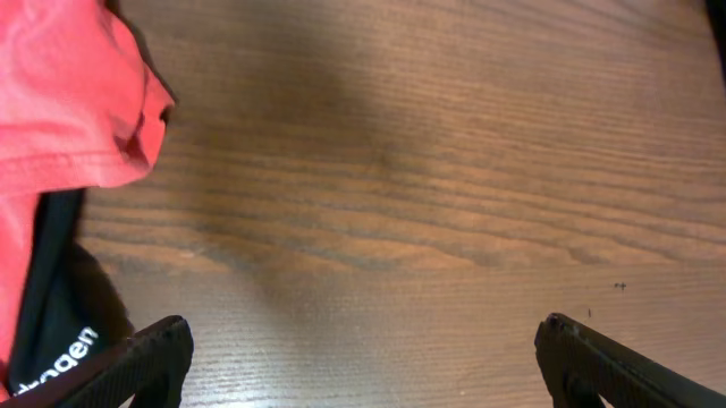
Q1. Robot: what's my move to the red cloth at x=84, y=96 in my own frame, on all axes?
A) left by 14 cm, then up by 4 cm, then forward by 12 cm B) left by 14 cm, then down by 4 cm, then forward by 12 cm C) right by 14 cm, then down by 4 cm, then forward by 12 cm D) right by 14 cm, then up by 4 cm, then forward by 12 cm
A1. A) left by 14 cm, then up by 4 cm, then forward by 12 cm

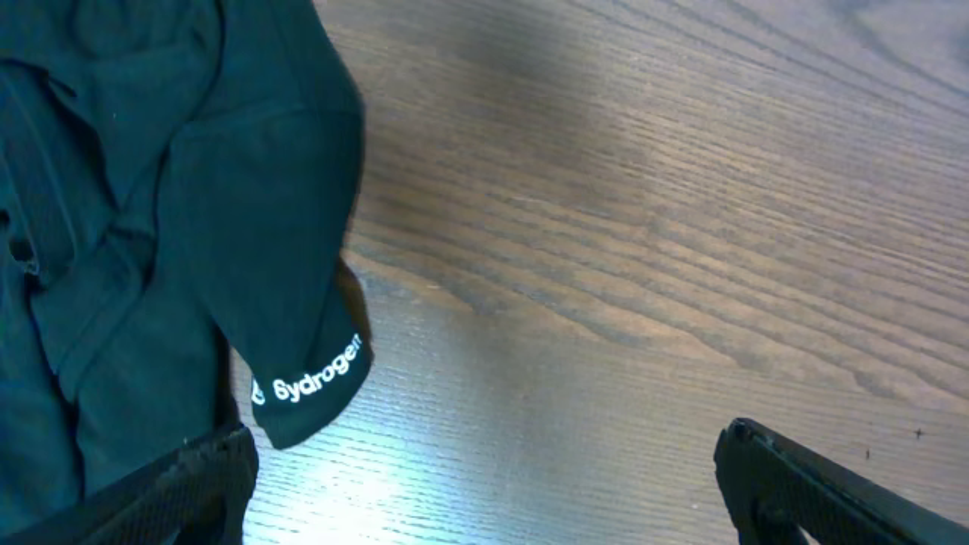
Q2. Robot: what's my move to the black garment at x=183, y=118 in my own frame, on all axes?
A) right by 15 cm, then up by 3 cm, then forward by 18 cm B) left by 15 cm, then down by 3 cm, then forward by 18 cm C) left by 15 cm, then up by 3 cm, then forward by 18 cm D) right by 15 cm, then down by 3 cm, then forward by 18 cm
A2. C) left by 15 cm, then up by 3 cm, then forward by 18 cm

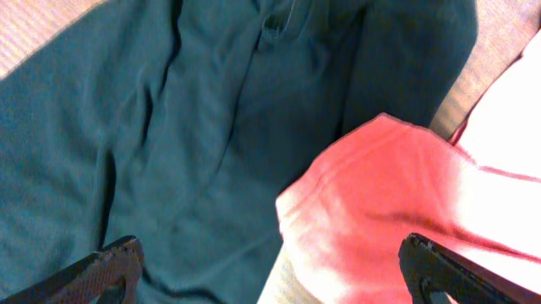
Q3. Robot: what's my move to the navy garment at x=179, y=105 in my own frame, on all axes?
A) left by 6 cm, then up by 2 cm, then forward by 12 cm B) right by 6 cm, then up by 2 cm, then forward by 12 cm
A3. A) left by 6 cm, then up by 2 cm, then forward by 12 cm

